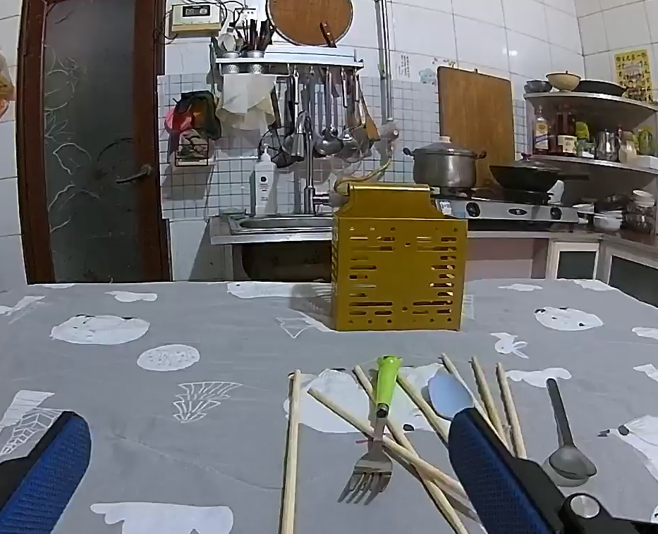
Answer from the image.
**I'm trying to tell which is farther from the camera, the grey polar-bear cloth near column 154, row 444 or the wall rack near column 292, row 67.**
wall rack

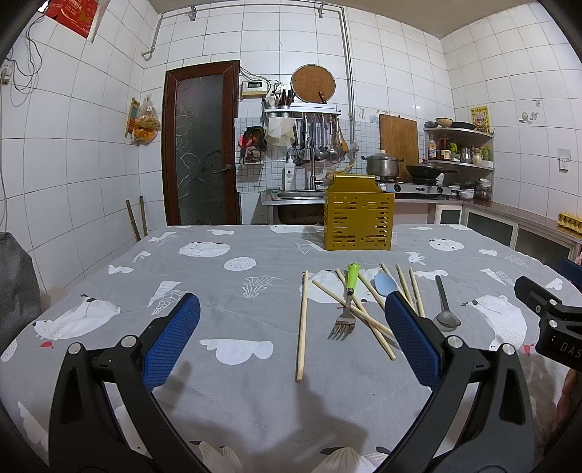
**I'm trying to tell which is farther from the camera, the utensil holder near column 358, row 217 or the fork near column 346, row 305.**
utensil holder

